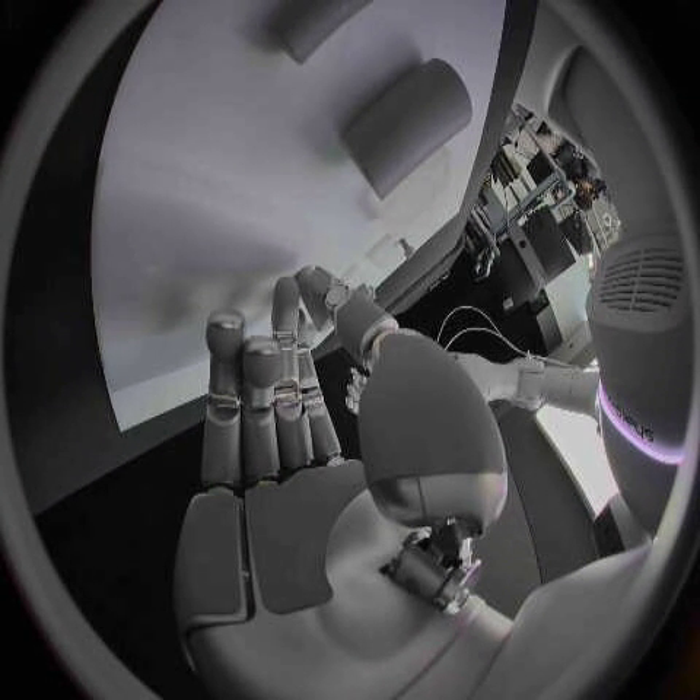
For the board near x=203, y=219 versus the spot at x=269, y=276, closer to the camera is the board near x=203, y=219.
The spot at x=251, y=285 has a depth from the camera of 12.9 cm.
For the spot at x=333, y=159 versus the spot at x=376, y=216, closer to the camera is the spot at x=333, y=159.
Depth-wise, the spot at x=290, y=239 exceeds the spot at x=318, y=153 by 4.0 cm.
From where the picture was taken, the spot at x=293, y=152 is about 7.2 cm away.
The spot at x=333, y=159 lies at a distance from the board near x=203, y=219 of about 7.0 cm.
